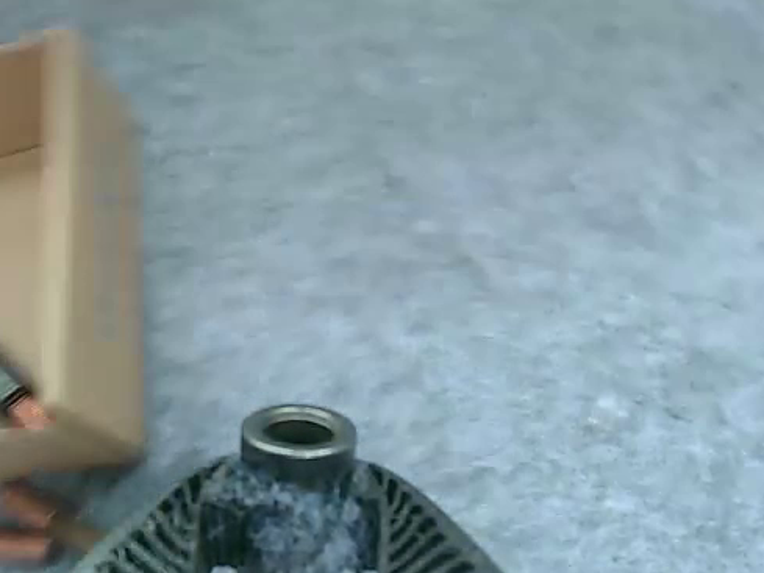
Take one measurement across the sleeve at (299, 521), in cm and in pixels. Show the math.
Physical span: about 1.9 cm
Endpoints: (234, 531), (359, 512)
Span in the image = sqrt((359 - 234)^2 + (531 - 512)^2) = 126 px
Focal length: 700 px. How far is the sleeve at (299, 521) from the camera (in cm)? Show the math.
Distance from the camera = focal length * physical span / span in the image = 700 * 1.9 / 126 = 10.6 cm
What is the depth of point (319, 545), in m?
0.104
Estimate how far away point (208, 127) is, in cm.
29.3
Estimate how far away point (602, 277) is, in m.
0.228
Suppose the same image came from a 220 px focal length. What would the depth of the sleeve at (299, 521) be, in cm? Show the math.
Distance from the camera = focal length * physical span / span in the image = 220 * 1.9 / 126 = 3.3 cm
